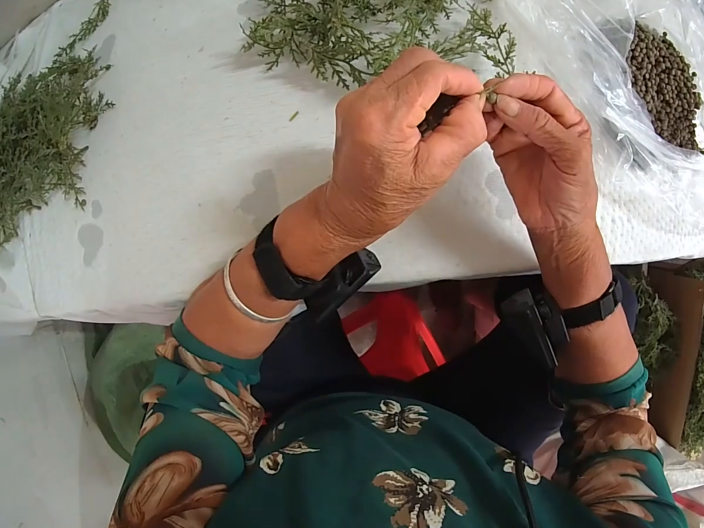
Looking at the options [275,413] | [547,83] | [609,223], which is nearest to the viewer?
[547,83]

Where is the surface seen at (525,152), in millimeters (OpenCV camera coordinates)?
(120, -82, 227)

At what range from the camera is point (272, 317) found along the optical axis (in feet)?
0.883

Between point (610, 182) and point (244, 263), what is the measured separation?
34.5 centimetres

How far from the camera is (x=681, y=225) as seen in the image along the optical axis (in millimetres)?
278

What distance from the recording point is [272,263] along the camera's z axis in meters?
0.236

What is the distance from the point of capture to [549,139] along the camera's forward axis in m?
0.182

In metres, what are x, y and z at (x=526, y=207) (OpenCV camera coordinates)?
(0.121, -0.042, 0.231)

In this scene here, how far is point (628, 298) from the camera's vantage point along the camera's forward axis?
1.017 ft

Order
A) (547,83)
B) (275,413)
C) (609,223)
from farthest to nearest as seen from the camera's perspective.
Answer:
(275,413) → (609,223) → (547,83)

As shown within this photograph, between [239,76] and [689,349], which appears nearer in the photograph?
[239,76]

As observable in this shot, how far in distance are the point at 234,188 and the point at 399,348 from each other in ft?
1.557

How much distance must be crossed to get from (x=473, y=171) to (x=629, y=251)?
19.0cm

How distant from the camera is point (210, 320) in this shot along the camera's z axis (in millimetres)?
272

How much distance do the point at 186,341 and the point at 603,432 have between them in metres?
0.376

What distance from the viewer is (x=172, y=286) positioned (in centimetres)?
33.5

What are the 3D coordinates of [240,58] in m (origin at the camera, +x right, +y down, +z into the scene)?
(-0.121, -0.200, 0.304)

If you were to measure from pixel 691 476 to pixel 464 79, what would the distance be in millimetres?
827

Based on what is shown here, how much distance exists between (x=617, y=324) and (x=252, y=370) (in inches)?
13.01

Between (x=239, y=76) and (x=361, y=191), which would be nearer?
(x=361, y=191)

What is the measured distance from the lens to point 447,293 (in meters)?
1.009

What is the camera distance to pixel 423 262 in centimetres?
31.1

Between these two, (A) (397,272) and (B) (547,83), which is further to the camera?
(A) (397,272)
